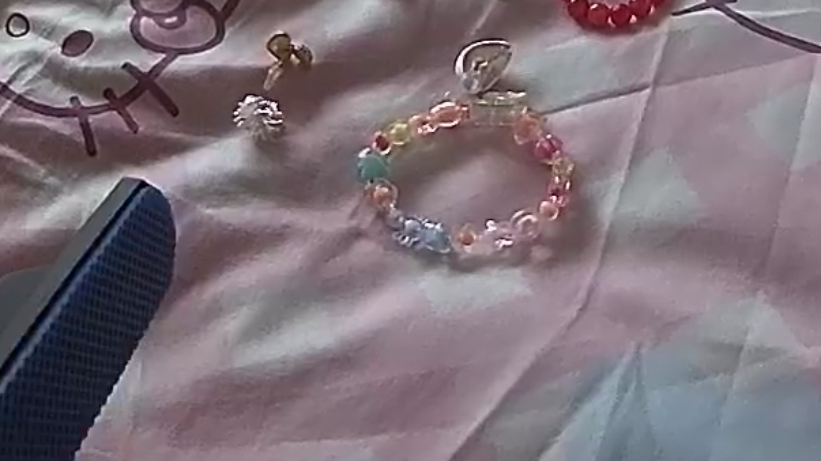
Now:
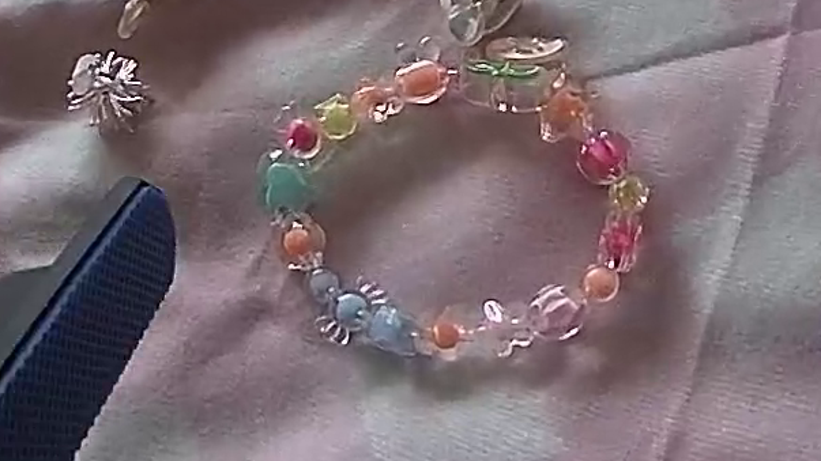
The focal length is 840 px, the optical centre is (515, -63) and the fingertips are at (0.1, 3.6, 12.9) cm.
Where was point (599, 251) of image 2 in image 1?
[547, 195]
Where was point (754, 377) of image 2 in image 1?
[634, 258]
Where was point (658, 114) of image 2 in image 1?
[577, 130]
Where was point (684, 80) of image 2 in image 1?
[591, 113]
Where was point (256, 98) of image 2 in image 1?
[349, 124]
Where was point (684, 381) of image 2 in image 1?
[595, 261]
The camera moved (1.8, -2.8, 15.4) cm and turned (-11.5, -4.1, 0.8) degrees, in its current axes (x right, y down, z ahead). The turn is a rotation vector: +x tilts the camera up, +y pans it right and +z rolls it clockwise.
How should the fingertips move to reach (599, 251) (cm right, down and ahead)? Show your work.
In image 1: (547, 195)
Lens distortion: noticeable, but triangulation still works here
Without the rotation = (547, 195) rotated by (11.5, 4.1, -0.8) degrees = (608, 19)
Disparity in y = 19 - 251 = -232 px
Pixels from centre = 19 - (-63) = 82 px
Depth = (focal length * move down - pixels from centre * move ahead) / disparity = (840 * (-2.8) - 82 * 15.4) / (-232) = (-2352 - 1262.8) / (-232) = -3614.8 / (-232) = 15.6 cm
Right of the camera ~ 1.6 cm
Down from the camera ~ 6.2 cm
From the fingertips = (right, down, depth) - fingertips = (1.6, 6.2, 15.6) - (0.1, 3.6, 12.9) = (1.5, 2.6, 2.7) cm
Is that point where the fingertips would close? no
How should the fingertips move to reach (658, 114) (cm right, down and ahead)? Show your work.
In image 1: (577, 130)
Lens distortion: small
Without the rotation = (577, 130) rotated by (11.5, 4.1, -0.8) degrees = (637, -42)
Disparity in y = -42 - 114 = -156 px
Pixels from centre = -42 - (-63) = 21 px
Depth = (focal length * move down - pixels from centre * move ahead) / disparity = (840 * (-2.8) - 21 * 15.4) / (-156) = (-2352 - 323.4) / (-156) = -2675.4 / (-156) = 17.2 cm
Right of the camera = (x - centre x) * depth / focal length = (658 - 515) * 17.2 / 840 = 2.9 cm
Down from the camera = (y - centre y) * depth / focal length = (114 - (-63)) * 17.2 / 840 = 3.6 cm
From the fingertips = (right, down, depth) - fingertips = (2.9, 3.6, 17.2) - (0.1, 3.6, 12.9) = (2.8, 0.0, 4.3) cm
Is that point where the fingertips would close? no
